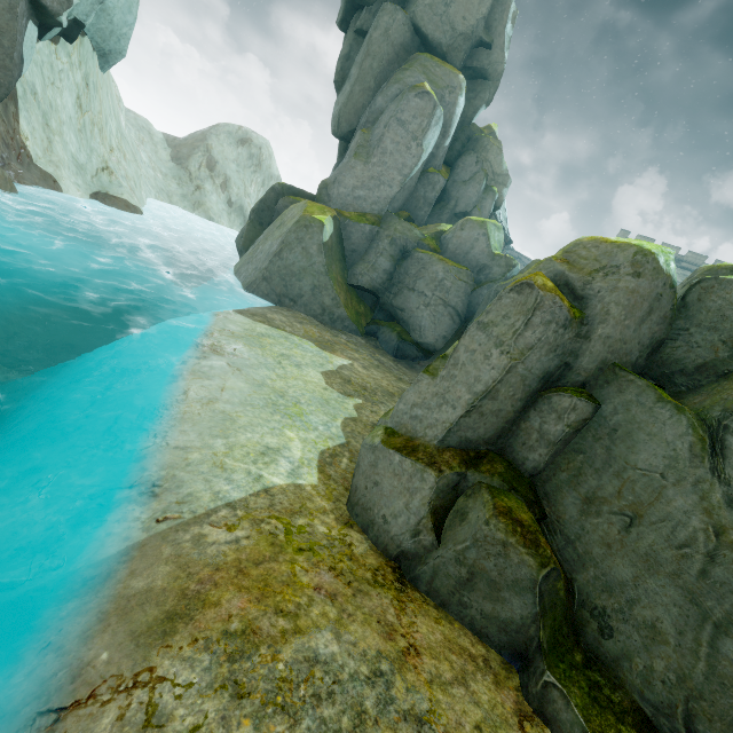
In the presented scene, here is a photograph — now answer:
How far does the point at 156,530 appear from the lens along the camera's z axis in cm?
482

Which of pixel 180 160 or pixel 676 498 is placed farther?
pixel 180 160

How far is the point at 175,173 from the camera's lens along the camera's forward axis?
144 ft

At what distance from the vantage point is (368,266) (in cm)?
2094

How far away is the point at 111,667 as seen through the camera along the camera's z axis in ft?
11.0

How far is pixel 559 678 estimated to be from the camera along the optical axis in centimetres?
393

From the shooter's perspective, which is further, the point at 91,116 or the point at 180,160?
the point at 180,160

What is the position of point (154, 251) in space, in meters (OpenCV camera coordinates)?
(-16.19, -8.77, 27.92)

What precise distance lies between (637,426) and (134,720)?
614 centimetres

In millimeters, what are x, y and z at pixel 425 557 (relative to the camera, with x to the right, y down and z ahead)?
(832, 2691, 5172)

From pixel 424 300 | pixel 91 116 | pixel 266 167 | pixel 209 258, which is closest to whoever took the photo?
pixel 424 300

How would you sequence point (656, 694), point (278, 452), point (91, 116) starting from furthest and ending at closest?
point (91, 116), point (278, 452), point (656, 694)

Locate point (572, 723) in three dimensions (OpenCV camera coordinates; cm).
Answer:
(208, 361, 371)

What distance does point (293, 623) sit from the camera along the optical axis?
3.89 metres

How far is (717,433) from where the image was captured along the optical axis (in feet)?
14.0

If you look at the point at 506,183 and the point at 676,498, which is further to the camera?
the point at 506,183

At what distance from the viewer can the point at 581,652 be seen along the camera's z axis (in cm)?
432

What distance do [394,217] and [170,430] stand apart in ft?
61.2

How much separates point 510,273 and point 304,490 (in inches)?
701

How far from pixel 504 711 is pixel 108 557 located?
189 inches

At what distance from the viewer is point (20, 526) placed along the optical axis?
15.9ft

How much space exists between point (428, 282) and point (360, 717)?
18513 millimetres

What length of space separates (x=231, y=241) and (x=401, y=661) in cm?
5026
